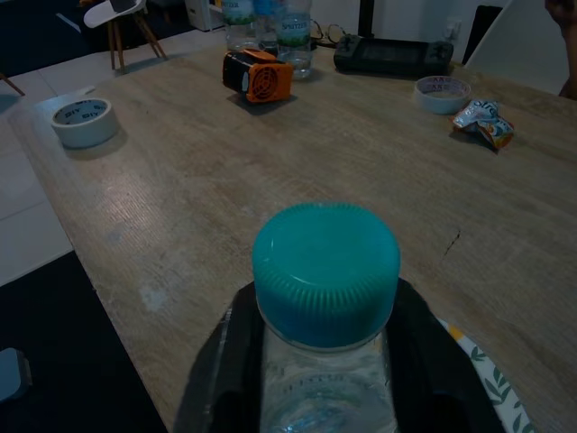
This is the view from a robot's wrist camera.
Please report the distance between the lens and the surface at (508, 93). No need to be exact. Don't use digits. forty-nine centimetres
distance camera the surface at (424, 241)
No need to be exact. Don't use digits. thirty-two centimetres
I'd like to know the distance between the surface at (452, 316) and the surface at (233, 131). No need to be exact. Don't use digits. thirty-four centimetres
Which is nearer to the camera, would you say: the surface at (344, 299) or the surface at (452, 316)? the surface at (344, 299)
